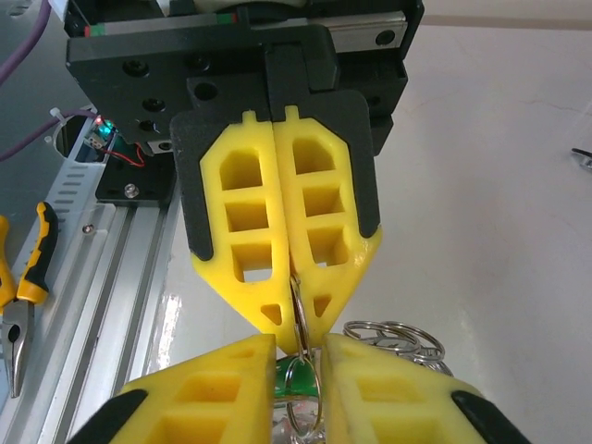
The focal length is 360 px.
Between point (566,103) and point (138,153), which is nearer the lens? Point (138,153) is nearer.
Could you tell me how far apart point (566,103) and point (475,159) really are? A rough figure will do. About 178 millimeters, straight-line.
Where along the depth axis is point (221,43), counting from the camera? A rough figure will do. 95 millimeters from the camera.
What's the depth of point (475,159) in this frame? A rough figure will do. About 391 millimeters from the camera.
